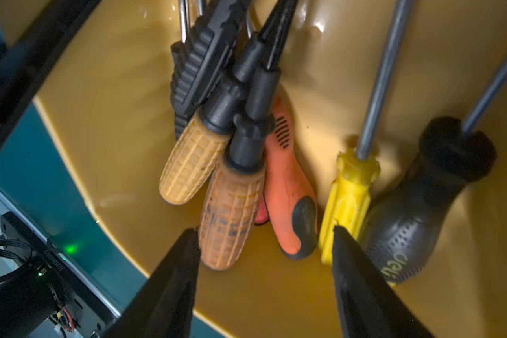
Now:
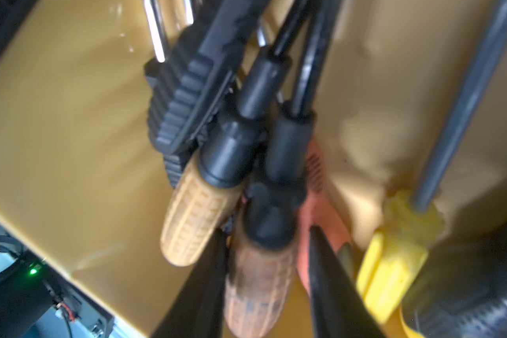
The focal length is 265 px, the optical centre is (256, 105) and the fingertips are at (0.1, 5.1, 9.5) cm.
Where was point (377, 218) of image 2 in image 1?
[332, 176]
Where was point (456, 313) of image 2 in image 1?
[388, 238]
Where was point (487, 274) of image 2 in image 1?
[402, 200]
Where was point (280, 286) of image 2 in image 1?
[248, 209]
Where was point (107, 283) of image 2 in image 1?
[121, 224]
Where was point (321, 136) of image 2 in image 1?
[292, 105]
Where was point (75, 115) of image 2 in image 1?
[115, 79]
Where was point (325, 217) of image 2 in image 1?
[291, 170]
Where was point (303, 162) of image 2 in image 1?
[271, 107]
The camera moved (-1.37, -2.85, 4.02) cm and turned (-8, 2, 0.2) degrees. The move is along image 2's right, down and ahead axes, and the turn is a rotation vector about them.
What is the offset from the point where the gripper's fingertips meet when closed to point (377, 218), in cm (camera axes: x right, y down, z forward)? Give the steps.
Same point in image 1: (332, 176)
Lens distortion: small
Without the rotation = (332, 176) rotated by (8, -2, -0.2) degrees = (320, 137)
Disparity in y = 137 - 218 = -81 px
Pixels from centre = 137 - 105 = 32 px
Depth = (focal length × move down - pixels from centre × move ahead) / disparity = (265 × (-2.85) - 32 × 4.02) / (-81) = (-755.25 - 128.64) / (-81) = -883.89 / (-81) = 10.9 cm
Right of the camera ≈ 5.0 cm
Down from the camera ≈ 4.4 cm
Offset = (right, down, depth) - fingertips = (5.0, 4.4, 10.9) - (0.1, 5.1, 9.5) = (4.9, -0.7, 1.4) cm
If I closed now, would that point be between the fingertips? no
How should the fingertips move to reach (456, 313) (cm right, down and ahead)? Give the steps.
Same point in image 1: (388, 238)
Lens distortion: small
Without the rotation = (388, 238) rotated by (8, -2, -0.2) degrees = (370, 192)
Disparity in y = 192 - 313 = -121 px
Pixels from centre = 192 - 105 = 87 px
Depth = (focal length × move down - pixels from centre × move ahead) / disparity = (265 × (-2.85) - 87 × 4.02) / (-121) = (-755.25 - 349.74) / (-121) = -1104.99 / (-121) = 9.1 cm
Right of the camera ≈ 6.9 cm
Down from the camera ≈ 6.7 cm
Offset = (right, down, depth) - fingertips = (6.9, 6.7, 9.1) - (0.1, 5.1, 9.5) = (6.8, 1.6, -0.4) cm
If I closed now, would that point be between the fingertips? no
